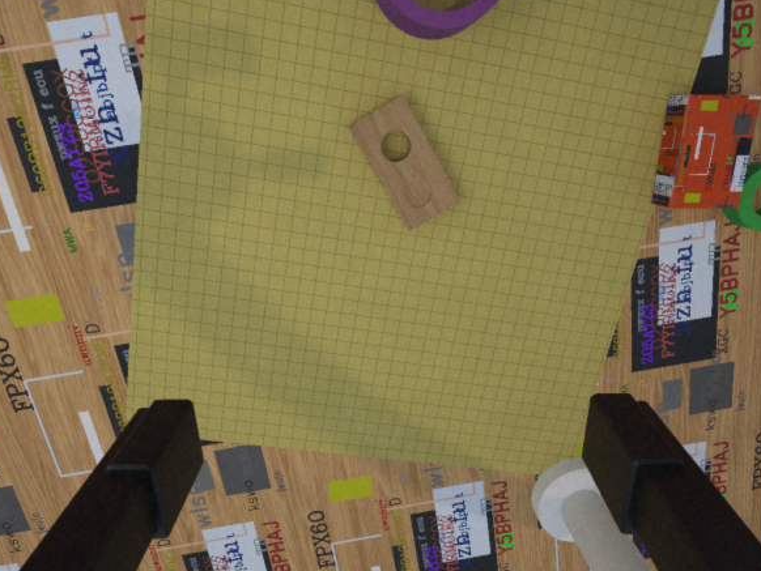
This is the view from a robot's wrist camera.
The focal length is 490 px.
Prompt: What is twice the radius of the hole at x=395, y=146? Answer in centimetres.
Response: 2.5

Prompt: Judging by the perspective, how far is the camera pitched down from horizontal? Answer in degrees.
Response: 71

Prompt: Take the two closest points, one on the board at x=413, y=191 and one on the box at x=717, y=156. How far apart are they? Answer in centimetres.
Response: 17.7

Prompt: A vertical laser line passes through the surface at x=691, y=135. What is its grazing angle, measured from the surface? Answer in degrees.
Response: 90

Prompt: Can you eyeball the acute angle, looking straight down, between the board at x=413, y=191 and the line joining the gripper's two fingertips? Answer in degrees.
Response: 61

